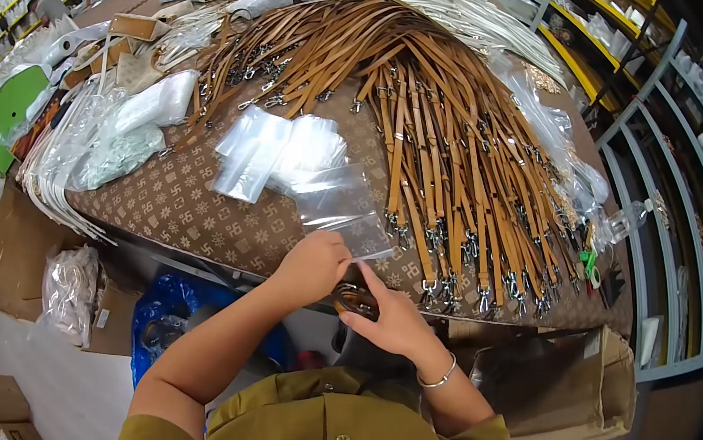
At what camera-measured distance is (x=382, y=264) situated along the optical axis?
1.345ft

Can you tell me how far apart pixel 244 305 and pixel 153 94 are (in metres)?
0.469

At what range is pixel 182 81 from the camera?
1.599ft

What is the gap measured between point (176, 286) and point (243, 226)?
73.2 centimetres

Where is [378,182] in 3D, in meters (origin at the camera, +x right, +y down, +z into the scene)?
(0.047, -0.065, 0.478)

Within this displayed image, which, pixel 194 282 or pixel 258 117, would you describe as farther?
pixel 194 282

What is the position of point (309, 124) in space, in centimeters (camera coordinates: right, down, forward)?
(-7.5, -17.7, 48.3)

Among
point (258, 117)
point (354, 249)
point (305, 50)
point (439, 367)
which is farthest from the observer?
point (305, 50)

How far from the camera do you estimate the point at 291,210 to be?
1.411ft

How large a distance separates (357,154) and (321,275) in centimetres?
26.1

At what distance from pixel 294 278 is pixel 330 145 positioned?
0.825 feet

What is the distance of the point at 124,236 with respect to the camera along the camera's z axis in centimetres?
84.3

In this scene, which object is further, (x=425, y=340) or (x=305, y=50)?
(x=305, y=50)

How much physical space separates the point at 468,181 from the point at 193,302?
3.079 feet

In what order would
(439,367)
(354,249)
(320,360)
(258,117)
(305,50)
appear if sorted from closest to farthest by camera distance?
(439,367) < (354,249) < (258,117) < (305,50) < (320,360)

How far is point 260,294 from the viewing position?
0.965 feet

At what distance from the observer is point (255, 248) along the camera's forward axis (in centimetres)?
40.0

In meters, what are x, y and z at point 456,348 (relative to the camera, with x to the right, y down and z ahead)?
(0.390, 0.454, 0.870)

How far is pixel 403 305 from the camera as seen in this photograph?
0.324 metres

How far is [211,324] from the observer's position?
267 mm

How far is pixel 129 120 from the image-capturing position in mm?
400

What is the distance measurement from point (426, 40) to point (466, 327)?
87.9 cm
